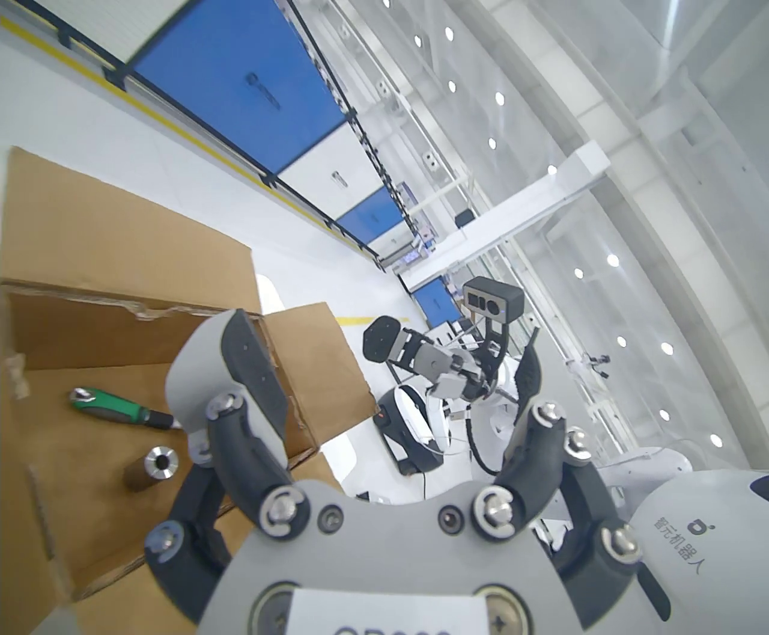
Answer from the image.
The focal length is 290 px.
Input: From the camera's view, to reach the metal cylinder, which way must the white label travel horizontally?
Output: Left
Input: Would a person carrying the cardboard box at (110, 278) over to the white label have to move it toward the right or the left side of the photo?
Output: Right
Input: Which direction on screen, down or up, brings the cardboard box at (110, 278) to the metal cylinder?
Output: Down
